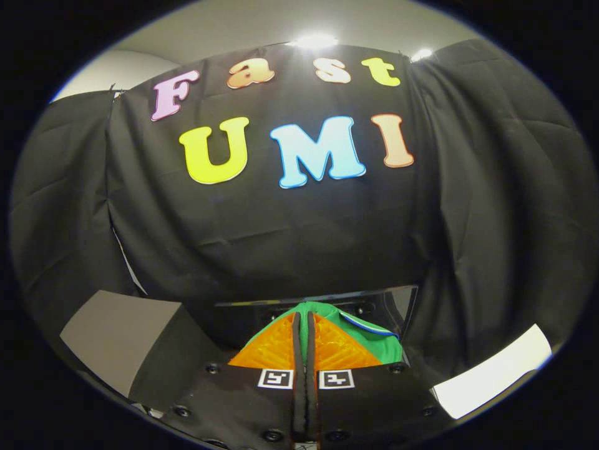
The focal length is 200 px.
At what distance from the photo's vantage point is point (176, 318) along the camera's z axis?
0.301 metres

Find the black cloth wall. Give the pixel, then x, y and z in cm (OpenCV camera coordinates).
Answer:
(291, 231), at (-3.4, 3.2, 87.1)

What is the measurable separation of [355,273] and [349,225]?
27.7 cm

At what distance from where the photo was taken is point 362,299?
30.3 cm

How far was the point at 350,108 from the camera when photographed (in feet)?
2.504

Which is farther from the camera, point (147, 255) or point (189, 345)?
point (147, 255)

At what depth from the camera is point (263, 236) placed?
86.8 cm

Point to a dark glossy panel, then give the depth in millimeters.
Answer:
(397, 300), 306 millimeters

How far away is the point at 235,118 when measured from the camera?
0.754 m

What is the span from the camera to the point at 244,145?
0.790 m

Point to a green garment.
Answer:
[369,340]

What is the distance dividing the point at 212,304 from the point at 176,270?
279 millimetres

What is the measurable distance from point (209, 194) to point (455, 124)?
1234mm

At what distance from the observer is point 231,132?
76.9 cm

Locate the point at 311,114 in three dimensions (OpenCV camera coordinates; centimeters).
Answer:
(4.3, -54.6, 75.6)

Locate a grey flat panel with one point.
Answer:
[116,340]

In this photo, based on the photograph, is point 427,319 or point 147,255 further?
point 427,319

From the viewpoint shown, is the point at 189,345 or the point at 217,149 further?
the point at 217,149

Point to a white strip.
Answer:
(493, 378)

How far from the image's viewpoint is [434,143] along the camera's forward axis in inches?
30.27

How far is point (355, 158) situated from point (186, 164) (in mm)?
734

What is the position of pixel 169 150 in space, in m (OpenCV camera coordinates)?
(-0.591, -0.393, 0.730)
